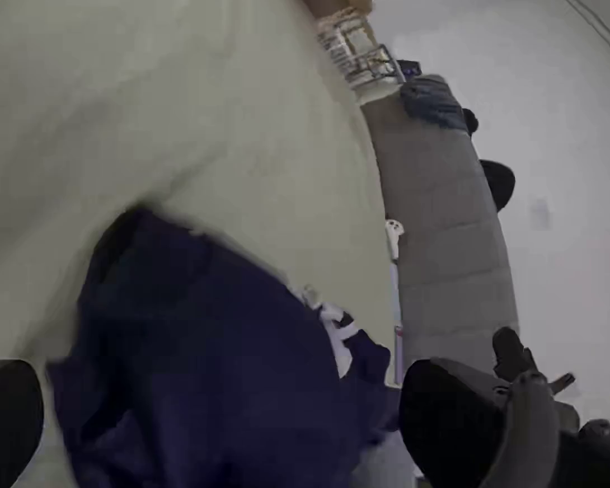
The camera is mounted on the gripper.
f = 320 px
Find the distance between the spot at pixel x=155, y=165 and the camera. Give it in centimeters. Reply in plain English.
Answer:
About 19.3 cm.
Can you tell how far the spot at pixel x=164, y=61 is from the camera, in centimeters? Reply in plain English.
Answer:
It's 21.6 cm away.
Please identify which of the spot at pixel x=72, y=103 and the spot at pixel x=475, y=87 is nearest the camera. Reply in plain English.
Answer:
That would be the spot at pixel x=72, y=103.
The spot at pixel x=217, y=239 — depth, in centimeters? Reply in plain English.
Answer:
The camera is 24.2 cm from the spot at pixel x=217, y=239.
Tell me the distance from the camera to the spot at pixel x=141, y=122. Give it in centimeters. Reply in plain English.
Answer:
Close to 18.5 cm.
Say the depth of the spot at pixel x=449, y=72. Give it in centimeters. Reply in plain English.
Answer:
266.0 cm from the camera.
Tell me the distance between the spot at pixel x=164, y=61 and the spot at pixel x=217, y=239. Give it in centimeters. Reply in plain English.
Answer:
Straight line: 15.7 cm.
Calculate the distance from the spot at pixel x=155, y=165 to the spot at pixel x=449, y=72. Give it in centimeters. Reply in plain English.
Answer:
331.4 cm
